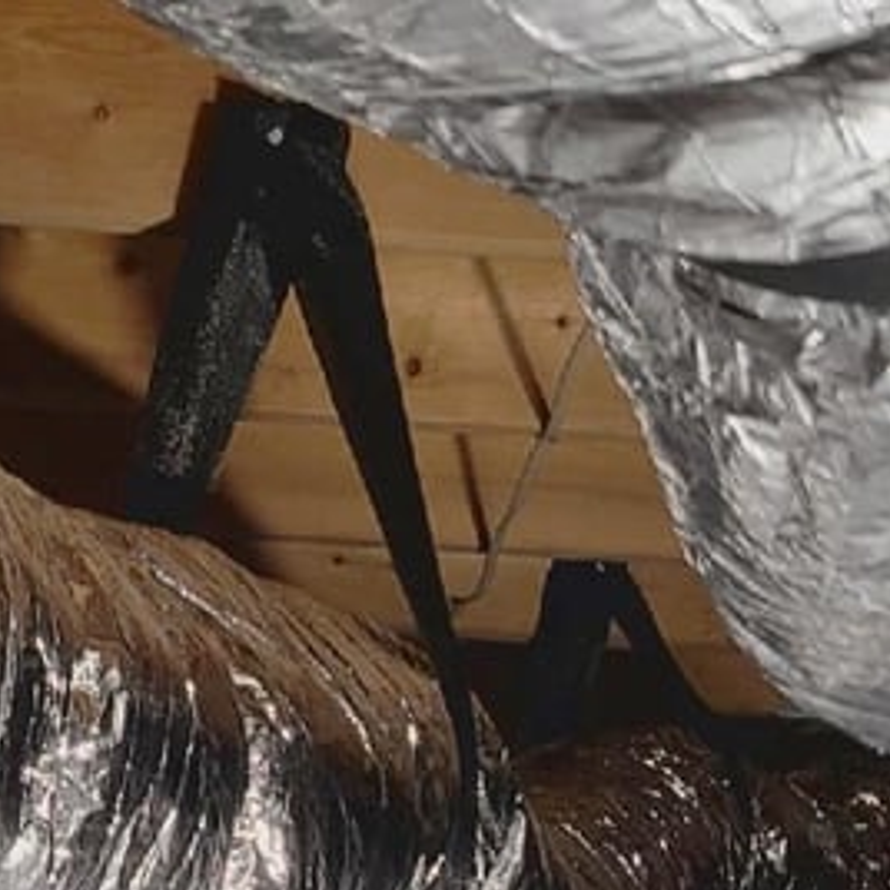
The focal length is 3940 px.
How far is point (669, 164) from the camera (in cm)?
277.4
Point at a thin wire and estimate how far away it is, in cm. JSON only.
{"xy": [526, 473], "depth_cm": 506.9}
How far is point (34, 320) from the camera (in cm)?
472.1
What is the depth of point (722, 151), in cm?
275.9
